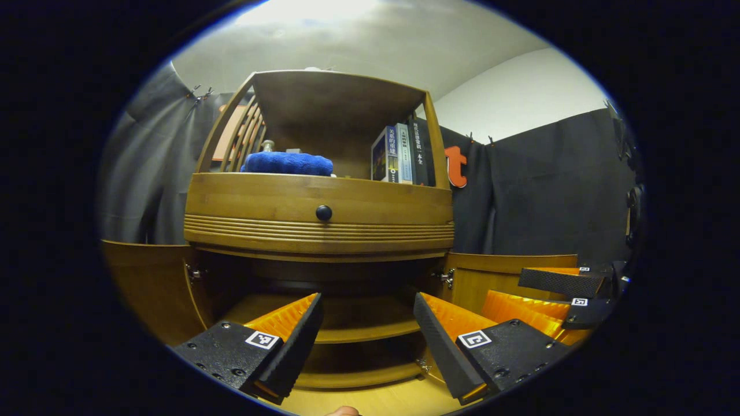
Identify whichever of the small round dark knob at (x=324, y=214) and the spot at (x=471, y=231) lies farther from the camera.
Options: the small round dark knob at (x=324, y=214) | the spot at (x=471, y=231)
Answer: the spot at (x=471, y=231)
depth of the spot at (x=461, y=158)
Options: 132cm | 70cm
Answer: 70cm
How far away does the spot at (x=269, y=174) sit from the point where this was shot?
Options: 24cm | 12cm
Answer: 24cm
